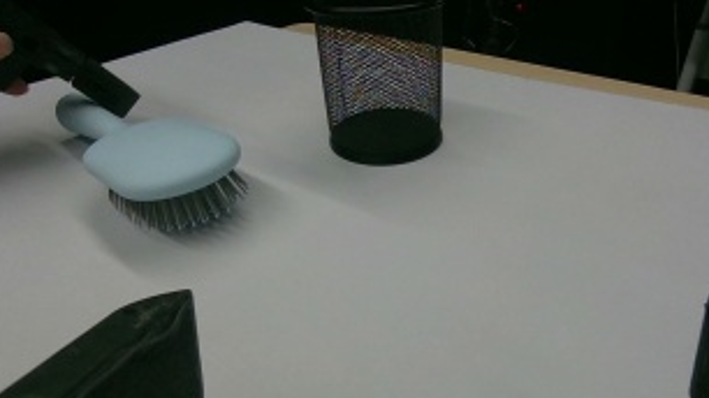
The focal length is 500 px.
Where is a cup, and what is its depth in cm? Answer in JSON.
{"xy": [378, 33], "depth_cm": 28.9}
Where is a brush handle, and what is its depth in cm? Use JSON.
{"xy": [84, 119], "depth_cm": 36.7}
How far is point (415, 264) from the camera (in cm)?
26.4
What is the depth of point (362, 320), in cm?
23.4
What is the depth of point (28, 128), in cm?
41.5
